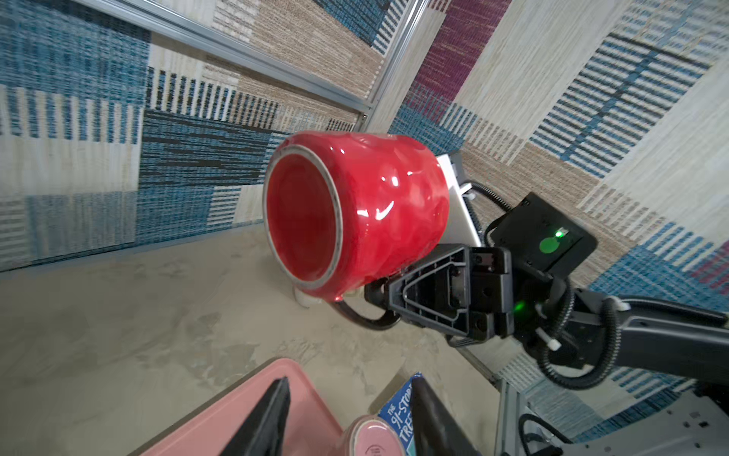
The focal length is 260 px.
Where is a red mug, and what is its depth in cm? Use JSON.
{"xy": [355, 190], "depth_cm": 10.8}
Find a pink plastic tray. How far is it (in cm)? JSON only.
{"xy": [201, 437], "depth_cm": 32.7}
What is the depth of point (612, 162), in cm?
51.8
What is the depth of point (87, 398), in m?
0.309
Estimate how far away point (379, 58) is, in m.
0.711
